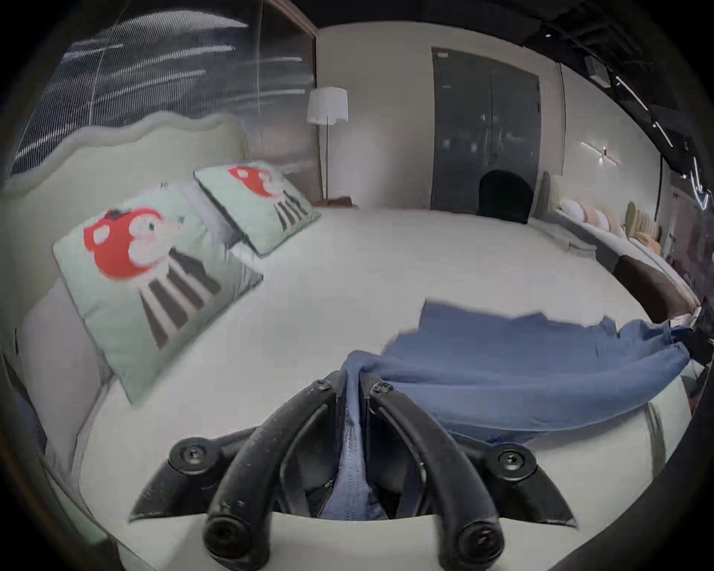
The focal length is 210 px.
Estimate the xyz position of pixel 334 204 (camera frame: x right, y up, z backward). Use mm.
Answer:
(-176, 629, -1567)

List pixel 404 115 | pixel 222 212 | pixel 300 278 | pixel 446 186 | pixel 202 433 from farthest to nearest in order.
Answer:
pixel 446 186 > pixel 404 115 > pixel 222 212 > pixel 300 278 > pixel 202 433

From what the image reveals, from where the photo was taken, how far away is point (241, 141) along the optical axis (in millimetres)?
919

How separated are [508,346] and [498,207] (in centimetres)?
164.1

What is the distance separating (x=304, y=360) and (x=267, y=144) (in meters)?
1.679

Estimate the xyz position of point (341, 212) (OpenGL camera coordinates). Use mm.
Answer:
(-77, 360, -1004)

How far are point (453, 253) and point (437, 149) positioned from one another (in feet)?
7.081

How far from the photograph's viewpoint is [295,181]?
181.6 cm

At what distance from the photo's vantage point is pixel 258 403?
0.236 m

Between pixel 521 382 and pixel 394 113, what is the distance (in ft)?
8.722

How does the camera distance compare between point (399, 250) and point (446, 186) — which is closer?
point (399, 250)

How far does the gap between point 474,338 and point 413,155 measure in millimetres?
2453

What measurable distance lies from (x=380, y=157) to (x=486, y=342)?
2468 mm

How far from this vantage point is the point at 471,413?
0.199 metres

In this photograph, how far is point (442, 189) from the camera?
228.3 centimetres

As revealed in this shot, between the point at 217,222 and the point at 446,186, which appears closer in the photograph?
the point at 217,222

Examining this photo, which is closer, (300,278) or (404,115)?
(300,278)

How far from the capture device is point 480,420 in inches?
7.43

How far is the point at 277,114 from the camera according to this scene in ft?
4.320

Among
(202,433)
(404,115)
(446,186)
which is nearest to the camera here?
(202,433)

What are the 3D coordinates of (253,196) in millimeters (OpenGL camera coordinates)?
(-351, 300, -621)

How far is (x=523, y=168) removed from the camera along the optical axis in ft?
6.139

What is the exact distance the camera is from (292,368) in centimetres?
28.9
